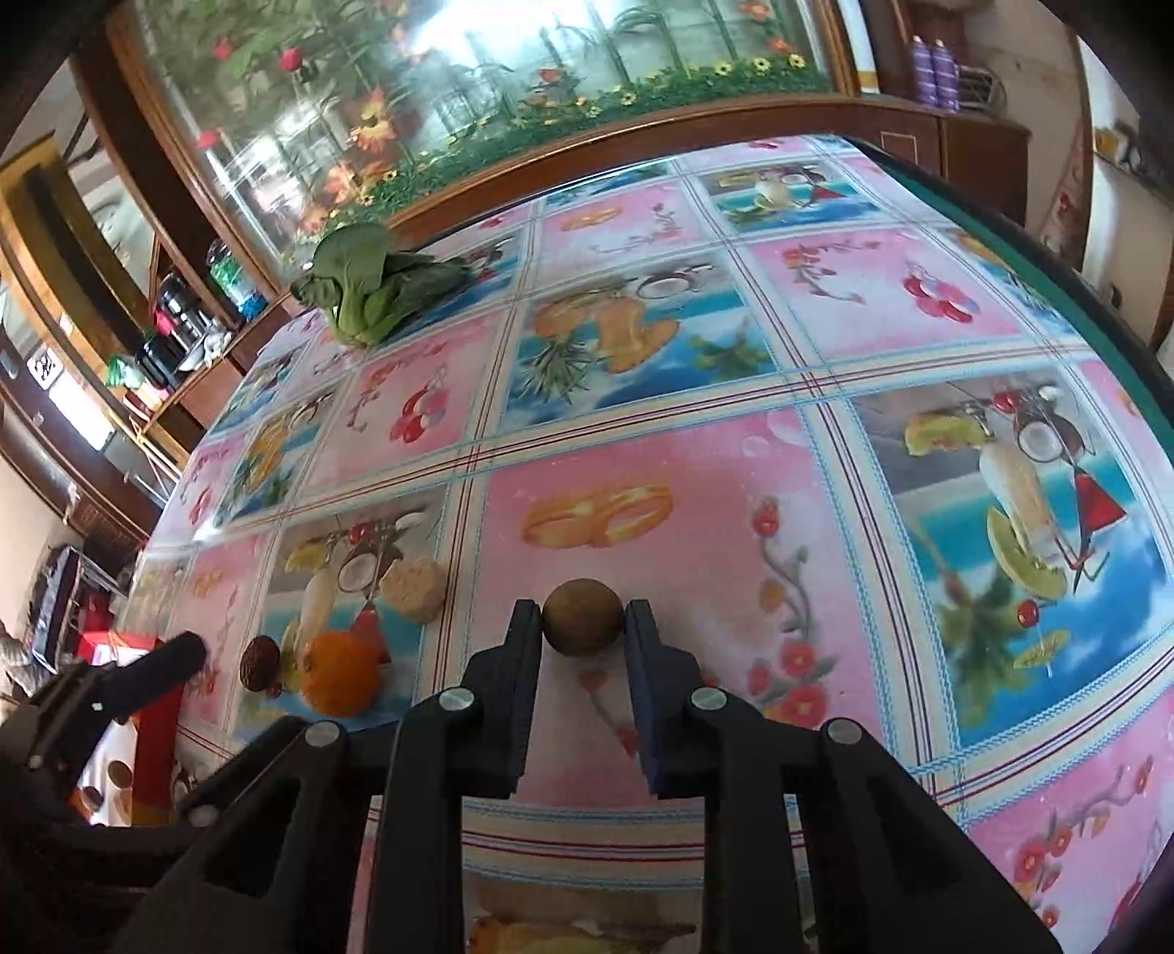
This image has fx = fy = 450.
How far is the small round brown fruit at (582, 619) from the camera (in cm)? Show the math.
Physical size ≈ 2.1 cm
Opposite edges: (582, 579), (582, 655)
Apparent size = 655 - 579 = 76 px
Depth = focal length · physical size / apparent size = 450 · 2.1 / 76 = 12.4 cm
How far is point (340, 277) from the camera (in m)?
0.30
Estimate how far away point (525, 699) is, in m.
0.09
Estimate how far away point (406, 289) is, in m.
0.30
